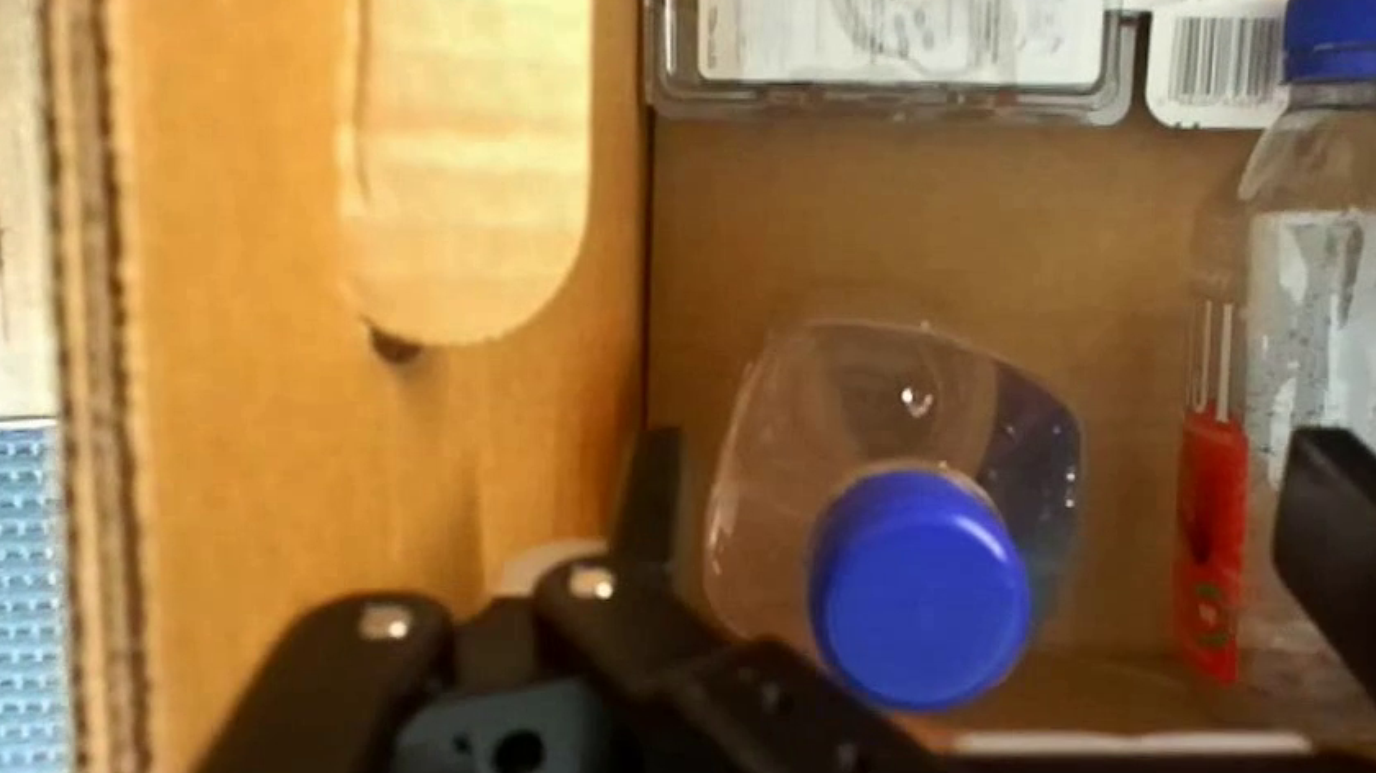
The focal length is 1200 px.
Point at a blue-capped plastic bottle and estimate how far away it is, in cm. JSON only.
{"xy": [890, 510], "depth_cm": 16.1}
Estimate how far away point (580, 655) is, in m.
0.107
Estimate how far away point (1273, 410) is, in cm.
28.1
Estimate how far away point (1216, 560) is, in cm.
29.4
